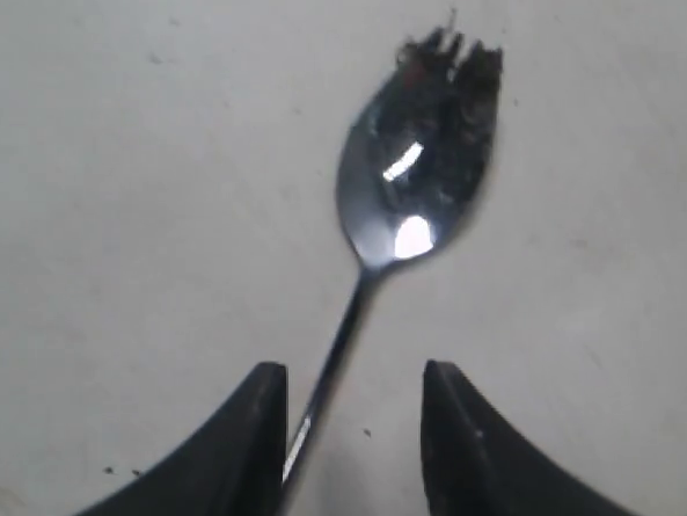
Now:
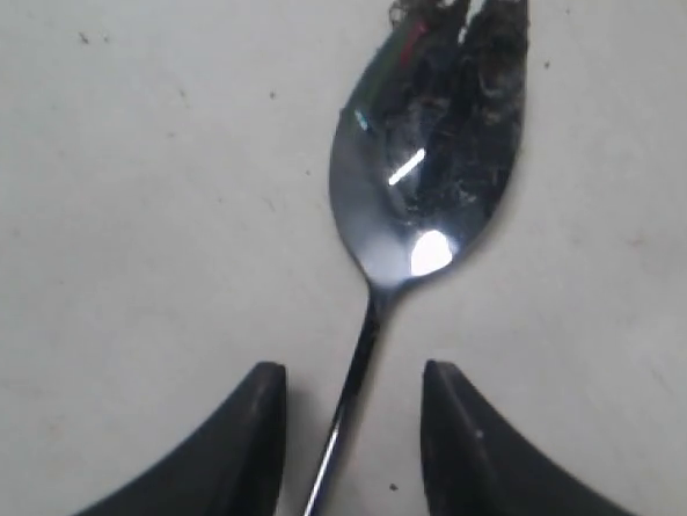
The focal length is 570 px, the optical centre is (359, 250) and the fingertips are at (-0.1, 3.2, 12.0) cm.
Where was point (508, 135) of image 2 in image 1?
[480, 152]
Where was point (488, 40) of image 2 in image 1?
[471, 80]
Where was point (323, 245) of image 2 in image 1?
[325, 229]
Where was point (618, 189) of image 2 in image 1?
[566, 199]
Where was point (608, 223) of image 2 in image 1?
[557, 225]
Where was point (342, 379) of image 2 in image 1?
[330, 342]
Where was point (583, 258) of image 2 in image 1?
[535, 252]
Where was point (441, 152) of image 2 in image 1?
[428, 161]
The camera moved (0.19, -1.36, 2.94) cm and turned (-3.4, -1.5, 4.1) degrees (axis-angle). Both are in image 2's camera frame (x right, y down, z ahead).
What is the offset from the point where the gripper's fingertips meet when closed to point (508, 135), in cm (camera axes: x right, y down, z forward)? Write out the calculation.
In image 1: (480, 152)
Lens distortion: small
Corrected for the turn = (480, 152) rotated by (3.4, 1.5, -4.1) degrees = (489, 107)
Parallax in y = 107 - 135 = -28 px
Pixels from centre = 107 - 250 = -143 px
Depth = (focal length × move down - pixels from centre × move ahead) / parallax = (570 × (-1.36) - (-143) × 2.94) / (-28) = (-775.2 - (-420.42)) / (-28) = -354.78 / (-28) = 12.7 cm
Right of the camera = (x - centre x) × depth / focal length = (508 - 359) × 12.7 / 570 = 3.3 cm
Down from the camera = (y - centre y) × depth / focal length = (135 - 250) × 12.7 / 570 = -2.6 cm
From the fingertips = (right, down, depth) - fingertips = (3.3, -2.6, 12.7) - (-0.1, 3.2, 12.0) = (3.4, -5.8, 0.7) cm
Between the fingers? no
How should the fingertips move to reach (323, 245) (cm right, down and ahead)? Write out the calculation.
In image 1: (325, 229)
Lens distortion: small
Corrected for the turn = (325, 229) rotated by (3.4, 1.5, -4.1) degrees = (337, 197)
Parallax in y = 197 - 245 = -48 px
Pixels from centre = 197 - 250 = -53 px
Depth = (focal length × move down - pixels from centre × move ahead) / parallax = (570 × (-1.36) - (-53) × 2.94) / (-48) = (-775.2 - (-155.82)) / (-48) = -619.38 / (-48) = 12.9 cm
Right of the camera = (x - centre x) × depth / focal length = (323 - 359) × 12.9 / 570 = -0.8 cm
Down from the camera = (y - centre y) × depth / focal length = (245 - 250) × 12.9 / 570 = -0.1 cm
From the fingertips = (right, down, depth) - fingertips = (-0.8, -0.1, 12.9) - (-0.1, 3.2, 12.0) = (-0.7, -3.3, 0.9) cm
Between the fingers? no
